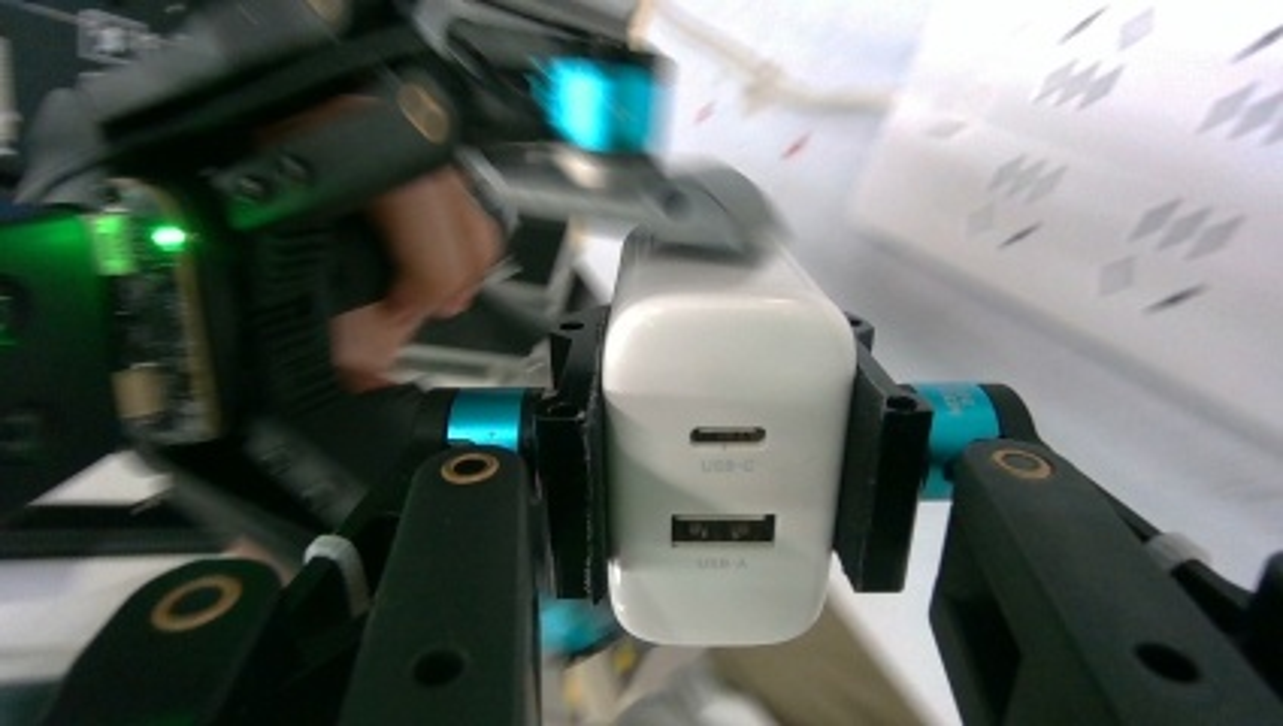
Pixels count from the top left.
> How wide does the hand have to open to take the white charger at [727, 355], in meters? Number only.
0.030
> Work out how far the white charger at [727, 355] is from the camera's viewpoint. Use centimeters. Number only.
8.0
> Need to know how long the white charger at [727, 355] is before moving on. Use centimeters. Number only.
5.3
